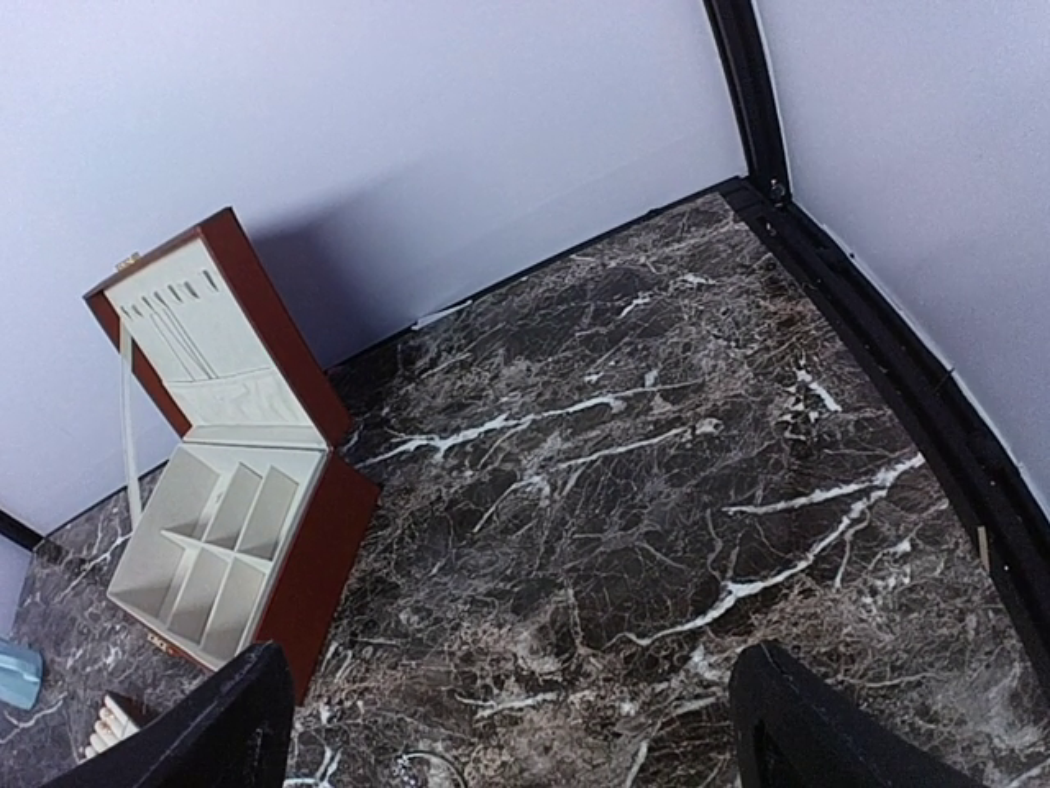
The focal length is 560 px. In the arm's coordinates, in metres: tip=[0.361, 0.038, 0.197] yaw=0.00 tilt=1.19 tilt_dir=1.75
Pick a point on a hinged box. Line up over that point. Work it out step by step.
Hinged box: pixel (238, 557)
Going straight down, the gripper lands at: (678, 741)
Gap right in the image ≈ -0.298 m
Gap up in the image ≈ 0.133 m
Image right, in the arm's axes = (cos(yaw), sin(yaw)) = (cos(0.00), sin(0.00)) = (1.000, 0.000)
Image up, in the arm's axes = (-sin(yaw), cos(yaw)) = (0.000, 1.000)
Move = gap right × image right + gap up × image up = -0.298 × (1.000, 0.000) + 0.133 × (0.000, 1.000) = (-0.298, 0.133) m
Target = tip + move = (0.361, 0.038) + (-0.298, 0.133) = (0.063, 0.171) m
Length of the move = √((-0.298)² + 0.133²) = 0.326 m
Already lined up (within 0.02 m)? 0.326 ≥ 0.02, so no
